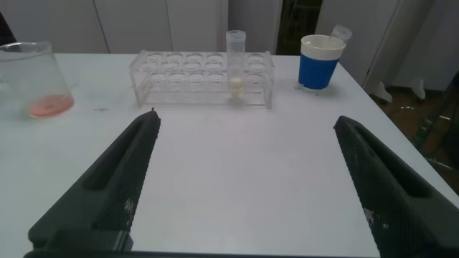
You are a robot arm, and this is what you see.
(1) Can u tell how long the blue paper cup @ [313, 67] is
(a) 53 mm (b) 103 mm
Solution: b
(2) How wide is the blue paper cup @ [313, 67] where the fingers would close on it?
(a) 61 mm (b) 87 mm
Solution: a
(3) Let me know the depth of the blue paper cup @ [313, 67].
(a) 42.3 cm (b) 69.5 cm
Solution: a
